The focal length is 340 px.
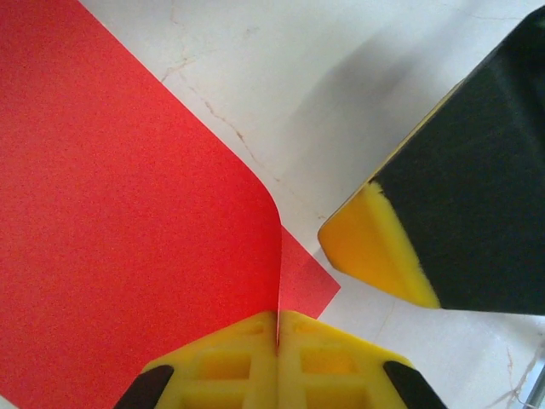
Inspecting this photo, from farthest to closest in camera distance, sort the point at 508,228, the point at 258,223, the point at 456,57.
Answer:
the point at 456,57, the point at 258,223, the point at 508,228

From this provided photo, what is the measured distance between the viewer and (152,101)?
123 mm

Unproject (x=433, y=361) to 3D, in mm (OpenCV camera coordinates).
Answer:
(77, 75, 159)

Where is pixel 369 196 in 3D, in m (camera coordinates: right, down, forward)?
(0.023, -0.002, 0.081)

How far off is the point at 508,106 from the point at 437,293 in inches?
1.70

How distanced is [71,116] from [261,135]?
68 millimetres

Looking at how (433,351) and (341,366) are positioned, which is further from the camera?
(433,351)

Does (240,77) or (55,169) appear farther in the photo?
(240,77)

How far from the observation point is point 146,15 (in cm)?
12.5

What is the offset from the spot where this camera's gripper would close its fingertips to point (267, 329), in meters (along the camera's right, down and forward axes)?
(-0.003, -0.005, -0.014)

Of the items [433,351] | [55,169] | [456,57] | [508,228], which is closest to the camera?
[508,228]

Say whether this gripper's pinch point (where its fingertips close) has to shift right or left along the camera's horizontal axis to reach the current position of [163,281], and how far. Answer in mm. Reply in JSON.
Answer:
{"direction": "left", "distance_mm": 41}

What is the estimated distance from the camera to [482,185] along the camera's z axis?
6.9cm

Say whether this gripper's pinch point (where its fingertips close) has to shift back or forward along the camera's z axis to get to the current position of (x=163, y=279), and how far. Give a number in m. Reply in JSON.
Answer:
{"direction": "forward", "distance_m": 0.026}

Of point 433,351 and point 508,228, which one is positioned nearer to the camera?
point 508,228

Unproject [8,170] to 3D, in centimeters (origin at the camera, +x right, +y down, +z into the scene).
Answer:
(-8.4, -1.1, 10.6)

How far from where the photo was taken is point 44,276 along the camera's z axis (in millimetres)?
107

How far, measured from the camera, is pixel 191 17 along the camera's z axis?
13.1 centimetres

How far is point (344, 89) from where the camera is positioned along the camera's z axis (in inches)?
6.06

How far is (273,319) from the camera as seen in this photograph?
3.34 inches

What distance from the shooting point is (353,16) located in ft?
0.52

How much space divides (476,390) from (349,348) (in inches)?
5.69

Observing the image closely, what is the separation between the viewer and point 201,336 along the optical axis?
122 millimetres

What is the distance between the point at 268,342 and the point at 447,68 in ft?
0.58

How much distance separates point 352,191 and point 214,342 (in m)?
0.10

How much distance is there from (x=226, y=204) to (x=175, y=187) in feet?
0.07

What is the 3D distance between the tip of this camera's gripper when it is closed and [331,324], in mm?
56
